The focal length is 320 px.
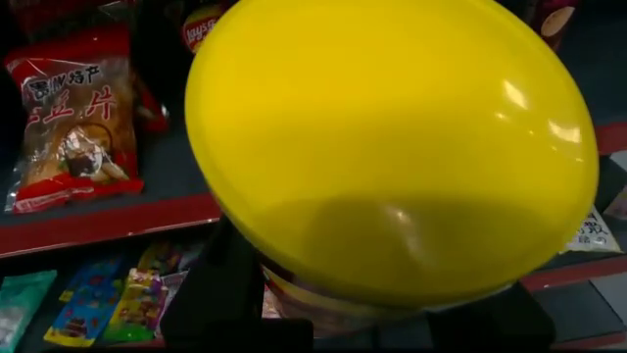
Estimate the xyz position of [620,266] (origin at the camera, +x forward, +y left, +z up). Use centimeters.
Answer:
(71.5, -69.6, -19.1)

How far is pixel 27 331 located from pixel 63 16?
2.257 feet

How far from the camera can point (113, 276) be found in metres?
0.795

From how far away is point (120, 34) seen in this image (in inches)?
18.87

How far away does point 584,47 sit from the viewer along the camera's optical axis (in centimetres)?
53.8

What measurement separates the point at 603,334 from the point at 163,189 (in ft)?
4.285

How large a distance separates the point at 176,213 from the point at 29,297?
673mm

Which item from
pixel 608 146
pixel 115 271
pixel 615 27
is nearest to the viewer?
pixel 608 146

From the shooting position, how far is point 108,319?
0.702 meters

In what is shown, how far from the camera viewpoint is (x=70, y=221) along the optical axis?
409 millimetres

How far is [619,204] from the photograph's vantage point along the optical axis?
752 millimetres

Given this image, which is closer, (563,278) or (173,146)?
(173,146)

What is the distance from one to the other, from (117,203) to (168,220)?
7.6 cm

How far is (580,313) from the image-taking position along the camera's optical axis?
1013 millimetres

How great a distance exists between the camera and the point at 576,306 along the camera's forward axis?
3.384 ft

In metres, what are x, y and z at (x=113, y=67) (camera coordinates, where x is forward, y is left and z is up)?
(0.465, 0.297, 0.170)

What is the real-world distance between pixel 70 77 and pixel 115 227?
0.236 m

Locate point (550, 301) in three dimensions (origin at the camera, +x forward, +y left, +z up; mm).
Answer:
(1037, -780, -394)

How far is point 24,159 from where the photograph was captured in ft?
1.441

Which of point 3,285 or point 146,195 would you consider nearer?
point 146,195

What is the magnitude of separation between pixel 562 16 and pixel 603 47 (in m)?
0.141

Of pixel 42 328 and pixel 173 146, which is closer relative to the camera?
pixel 173 146

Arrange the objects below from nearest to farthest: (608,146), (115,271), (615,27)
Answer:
1. (608,146)
2. (615,27)
3. (115,271)
